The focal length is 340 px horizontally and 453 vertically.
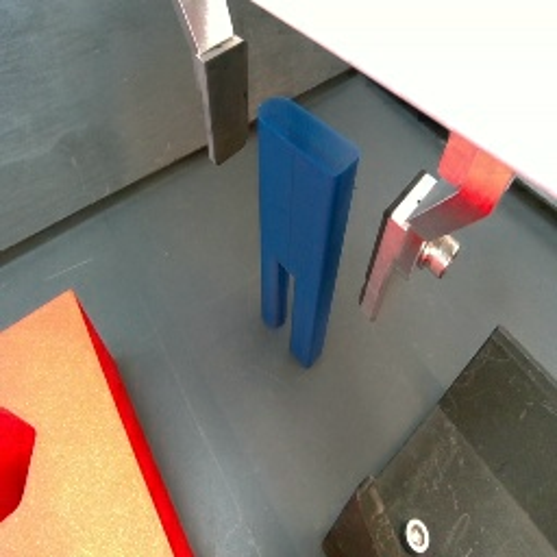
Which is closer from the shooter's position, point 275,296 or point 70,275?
point 275,296

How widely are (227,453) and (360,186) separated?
0.170m

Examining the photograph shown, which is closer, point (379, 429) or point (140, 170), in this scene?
point (379, 429)

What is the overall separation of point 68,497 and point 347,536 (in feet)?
0.297

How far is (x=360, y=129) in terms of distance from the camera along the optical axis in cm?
28.6

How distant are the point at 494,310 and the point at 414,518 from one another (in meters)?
0.112

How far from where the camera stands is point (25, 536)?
10.5 cm

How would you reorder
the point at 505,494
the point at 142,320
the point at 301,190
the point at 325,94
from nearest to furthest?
the point at 301,190
the point at 505,494
the point at 142,320
the point at 325,94

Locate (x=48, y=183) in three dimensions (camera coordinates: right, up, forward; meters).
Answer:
(-0.146, 0.048, 0.221)

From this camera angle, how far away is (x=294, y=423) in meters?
0.172

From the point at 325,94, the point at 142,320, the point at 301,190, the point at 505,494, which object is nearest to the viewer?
the point at 301,190

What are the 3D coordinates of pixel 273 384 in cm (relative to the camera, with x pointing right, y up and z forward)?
(0.1, -4.1, 18.2)

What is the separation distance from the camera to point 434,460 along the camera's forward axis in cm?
15.7

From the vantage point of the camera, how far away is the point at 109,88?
23.1 cm

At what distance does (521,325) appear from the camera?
198 mm

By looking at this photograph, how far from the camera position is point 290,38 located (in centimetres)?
28.6

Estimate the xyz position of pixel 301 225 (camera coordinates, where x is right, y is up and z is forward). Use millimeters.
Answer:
(11, 16, 129)

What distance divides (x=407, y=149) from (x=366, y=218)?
0.240ft

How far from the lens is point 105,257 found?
0.222 m

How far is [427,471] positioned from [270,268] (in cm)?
10.1

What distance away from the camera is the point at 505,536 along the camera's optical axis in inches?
5.61

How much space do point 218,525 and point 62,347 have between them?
0.288 ft
